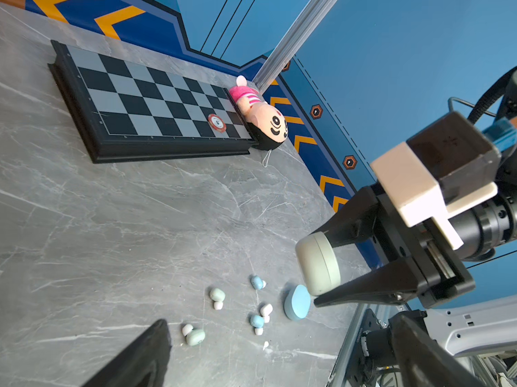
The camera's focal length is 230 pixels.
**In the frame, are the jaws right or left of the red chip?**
Right

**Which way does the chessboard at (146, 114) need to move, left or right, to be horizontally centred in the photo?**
Right

